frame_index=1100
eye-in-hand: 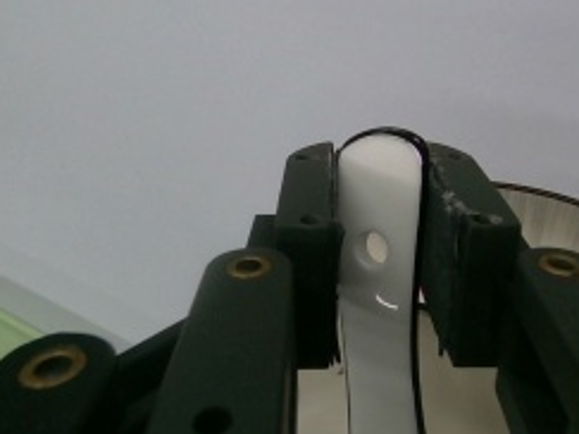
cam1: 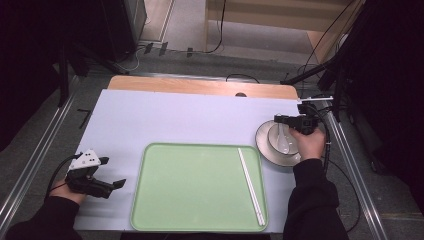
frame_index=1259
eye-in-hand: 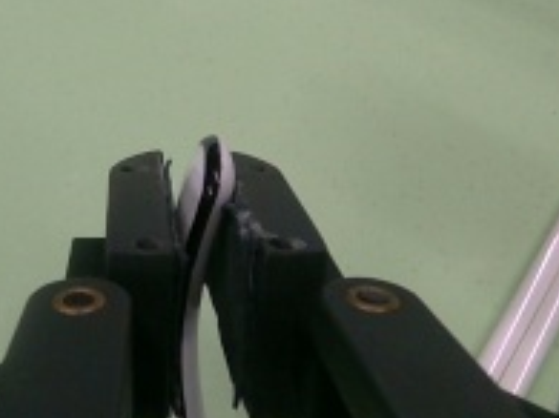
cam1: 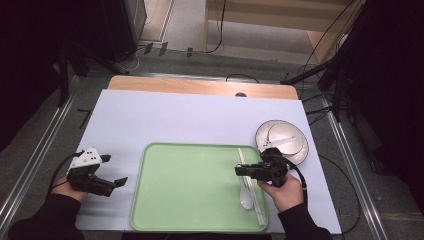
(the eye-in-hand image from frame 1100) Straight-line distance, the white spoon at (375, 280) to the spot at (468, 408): 3.2 inches.
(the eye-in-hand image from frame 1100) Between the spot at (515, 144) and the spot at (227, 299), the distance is 5.6 inches.
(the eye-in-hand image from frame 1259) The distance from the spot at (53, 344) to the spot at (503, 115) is 5.8 inches.
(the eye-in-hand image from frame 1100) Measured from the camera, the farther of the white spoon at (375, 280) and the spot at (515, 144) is the spot at (515, 144).
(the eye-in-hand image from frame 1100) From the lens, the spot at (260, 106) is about 9.2 inches away.
